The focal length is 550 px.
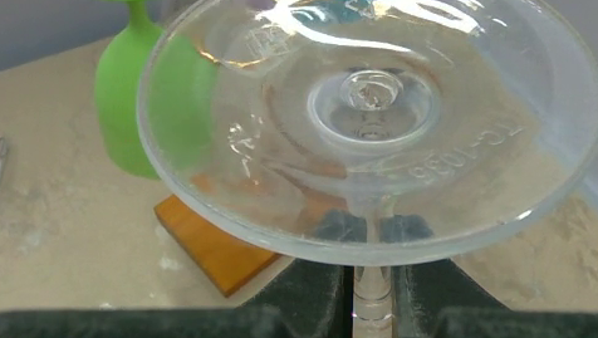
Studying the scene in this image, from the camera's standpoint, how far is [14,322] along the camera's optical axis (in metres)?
0.038

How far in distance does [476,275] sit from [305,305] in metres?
0.546

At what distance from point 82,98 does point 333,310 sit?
2.191ft

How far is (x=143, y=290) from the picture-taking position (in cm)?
56.0

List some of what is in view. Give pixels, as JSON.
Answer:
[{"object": "clear wine glass", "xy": [372, 107]}]

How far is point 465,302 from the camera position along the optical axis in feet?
0.256

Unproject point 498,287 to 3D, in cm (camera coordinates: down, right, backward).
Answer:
(12.9, 21.7, -57.4)

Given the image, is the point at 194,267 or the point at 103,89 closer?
the point at 103,89

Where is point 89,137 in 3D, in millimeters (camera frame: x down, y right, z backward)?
(-36, -232, -654)

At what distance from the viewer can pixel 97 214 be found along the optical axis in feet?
1.976

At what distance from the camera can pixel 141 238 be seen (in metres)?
0.590

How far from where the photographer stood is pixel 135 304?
553mm

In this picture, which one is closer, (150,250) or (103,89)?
(103,89)

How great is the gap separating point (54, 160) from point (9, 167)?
43 mm

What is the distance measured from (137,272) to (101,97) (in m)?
0.242

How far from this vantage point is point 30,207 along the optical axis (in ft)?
1.978

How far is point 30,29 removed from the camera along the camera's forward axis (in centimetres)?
72.1
